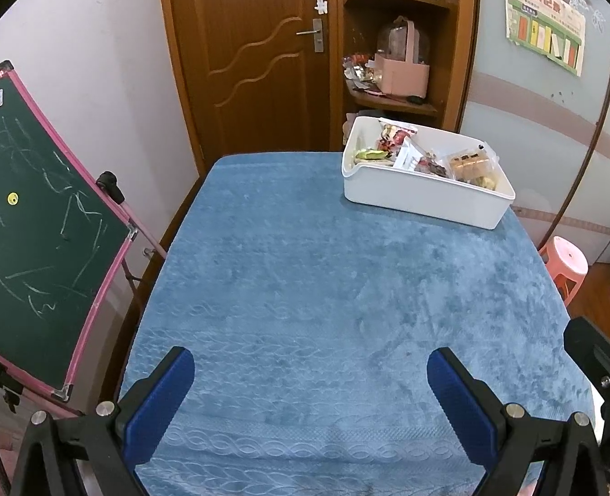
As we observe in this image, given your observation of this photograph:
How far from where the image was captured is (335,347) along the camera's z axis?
12.03 inches

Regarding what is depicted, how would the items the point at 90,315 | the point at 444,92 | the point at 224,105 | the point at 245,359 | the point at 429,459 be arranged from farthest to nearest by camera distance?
the point at 224,105 > the point at 444,92 > the point at 90,315 > the point at 245,359 > the point at 429,459

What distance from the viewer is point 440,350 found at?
9.6 cm

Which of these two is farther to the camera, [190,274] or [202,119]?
[202,119]

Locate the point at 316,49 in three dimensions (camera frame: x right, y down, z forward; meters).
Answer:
(0.053, -1.014, 1.157)

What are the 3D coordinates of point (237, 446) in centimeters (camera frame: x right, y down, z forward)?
(-7.0, 20.0, 22.6)

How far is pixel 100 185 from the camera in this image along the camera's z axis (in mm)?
579

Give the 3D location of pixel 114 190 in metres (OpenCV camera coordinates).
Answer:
(-0.507, -0.164, 0.611)

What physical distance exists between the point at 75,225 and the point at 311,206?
1.844ft

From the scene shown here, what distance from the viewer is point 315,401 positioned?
26.2cm

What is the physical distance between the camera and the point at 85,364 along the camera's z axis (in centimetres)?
72.1

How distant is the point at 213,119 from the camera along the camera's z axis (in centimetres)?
146.7

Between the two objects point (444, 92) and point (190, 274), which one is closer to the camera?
point (190, 274)

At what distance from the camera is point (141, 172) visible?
3.637 feet

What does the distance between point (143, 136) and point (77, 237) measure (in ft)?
2.604

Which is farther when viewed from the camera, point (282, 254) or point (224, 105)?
point (224, 105)

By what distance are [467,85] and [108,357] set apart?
164.8 cm

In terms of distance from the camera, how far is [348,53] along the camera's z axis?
1143 millimetres

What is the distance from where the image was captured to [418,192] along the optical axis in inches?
16.99

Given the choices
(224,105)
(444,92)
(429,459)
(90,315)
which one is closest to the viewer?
(429,459)

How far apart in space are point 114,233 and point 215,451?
2.056 ft

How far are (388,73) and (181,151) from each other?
1198 mm

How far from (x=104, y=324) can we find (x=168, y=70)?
130.3 cm
